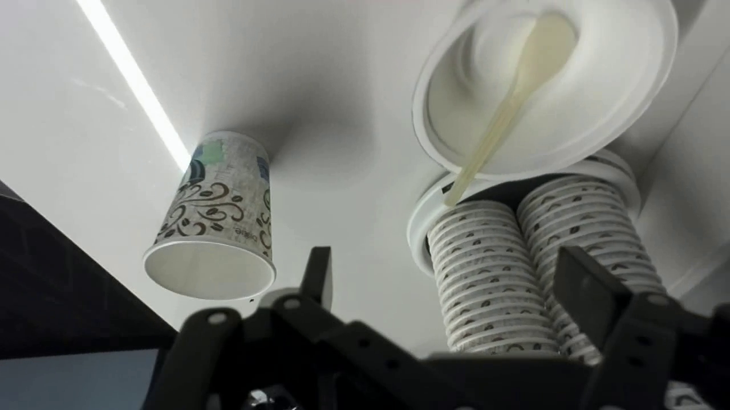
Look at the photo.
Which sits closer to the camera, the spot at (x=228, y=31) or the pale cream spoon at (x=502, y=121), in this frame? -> Closer: the spot at (x=228, y=31)
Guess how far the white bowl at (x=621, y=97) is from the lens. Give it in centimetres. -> Approximately 27.3 cm.
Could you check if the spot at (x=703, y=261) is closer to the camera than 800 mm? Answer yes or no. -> yes
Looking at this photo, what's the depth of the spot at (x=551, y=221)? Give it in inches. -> Around 14.2 in.
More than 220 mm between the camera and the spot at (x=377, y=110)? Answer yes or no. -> yes
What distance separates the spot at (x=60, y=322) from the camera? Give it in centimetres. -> Depth: 206.9 cm.
